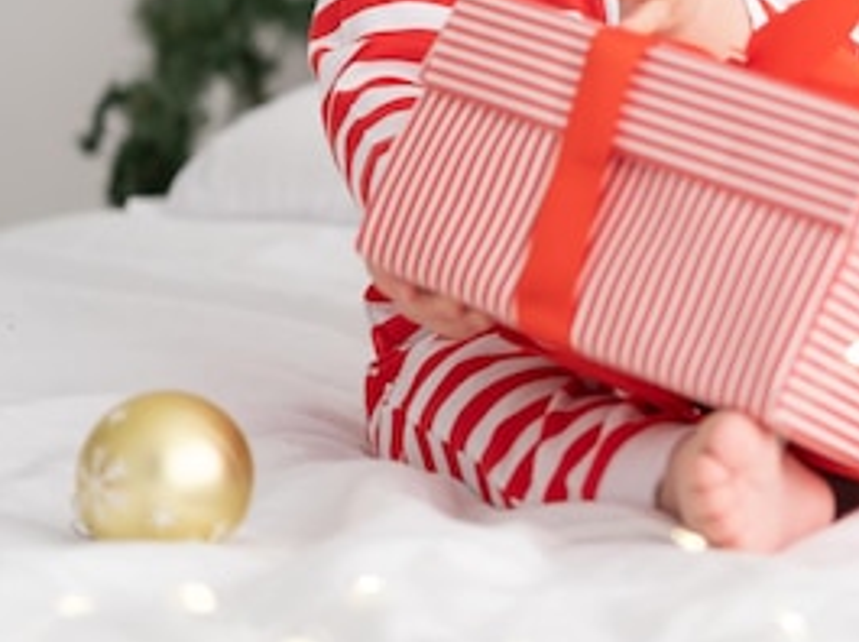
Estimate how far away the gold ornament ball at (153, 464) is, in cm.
92.1
